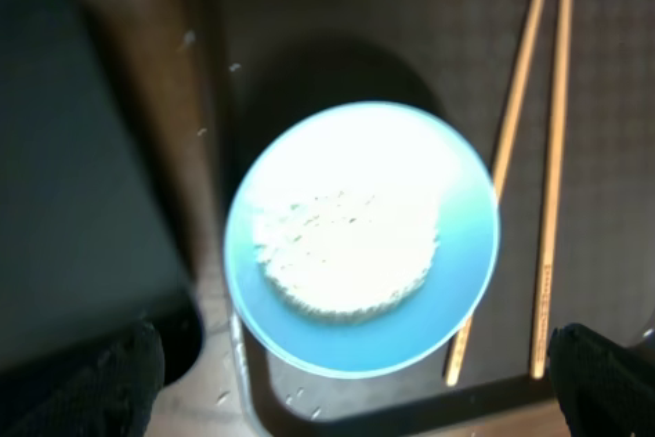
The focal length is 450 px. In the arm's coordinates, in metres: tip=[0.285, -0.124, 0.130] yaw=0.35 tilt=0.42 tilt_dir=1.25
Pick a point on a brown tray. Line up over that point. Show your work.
Brown tray: pixel (344, 21)
Where the gripper would land: (283, 226)
Offset right in the image ≈ 0.032 m
Offset up in the image ≈ 0.099 m
Image right, in the arm's axes = (cos(yaw), sin(yaw)) = (cos(0.35), sin(0.35)) = (0.939, 0.343)
Image up, in the arm's axes = (-sin(yaw), cos(yaw)) = (-0.343, 0.939)
Move = offset right * image right + offset up * image up = 0.032 * (0.939, 0.343) + 0.099 * (-0.343, 0.939) = (-0.004, 0.104) m
New position = tip + move = (0.285, -0.124) + (-0.004, 0.104) = (0.281, -0.020) m
Length of the move = sqrt((-0.004)^2 + 0.104^2) = 0.104 m
Lined up to begin with (within 0.02 m)? 0.104 >= 0.02, so no
